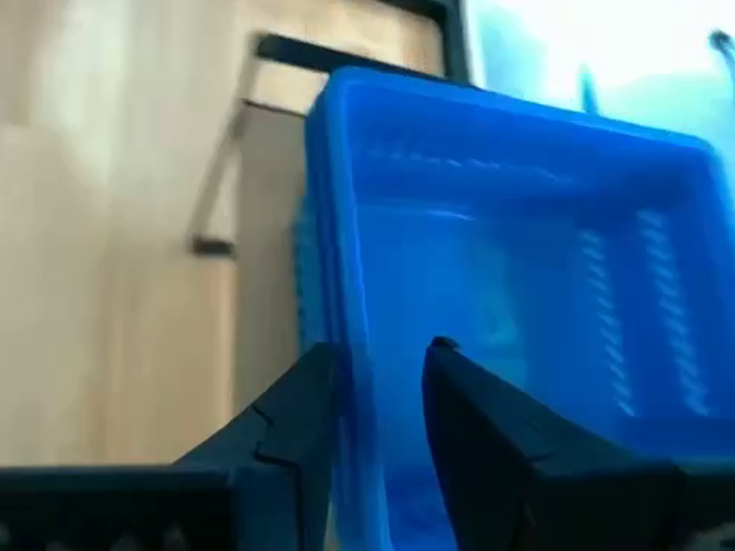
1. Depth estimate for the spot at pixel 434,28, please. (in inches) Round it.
18in
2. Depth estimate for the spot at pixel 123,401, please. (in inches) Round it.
11in
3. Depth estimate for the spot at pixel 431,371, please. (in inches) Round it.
4in
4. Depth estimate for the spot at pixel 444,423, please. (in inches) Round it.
4in
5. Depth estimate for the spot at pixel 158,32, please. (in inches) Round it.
13in
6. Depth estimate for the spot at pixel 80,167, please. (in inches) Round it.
12in
